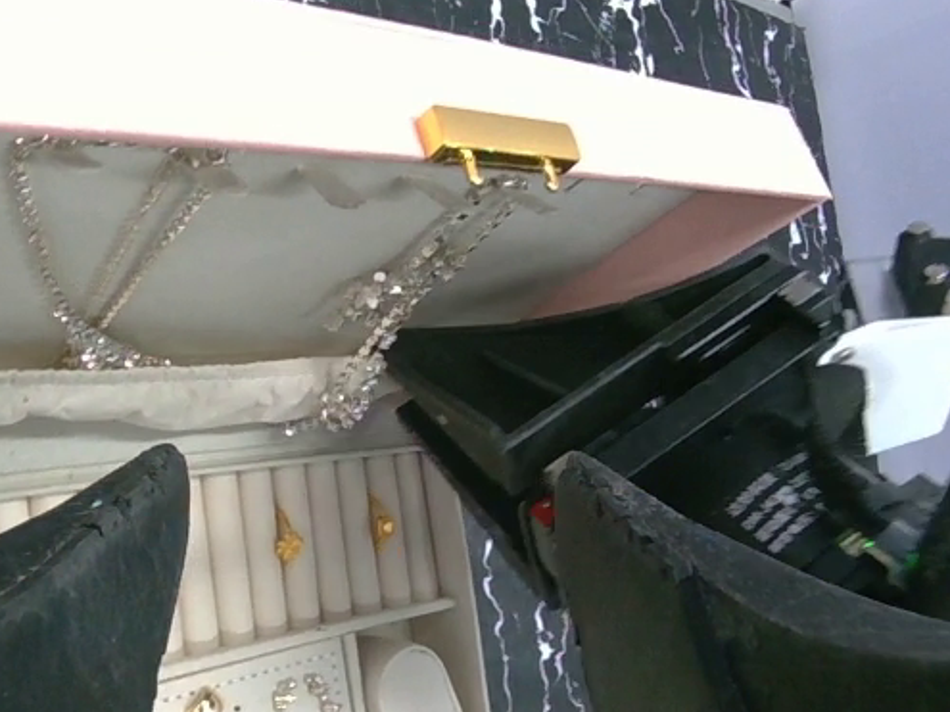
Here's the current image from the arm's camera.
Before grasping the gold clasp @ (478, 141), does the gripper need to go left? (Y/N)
N
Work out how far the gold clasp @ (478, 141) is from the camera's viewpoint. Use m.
Close to 0.134 m.
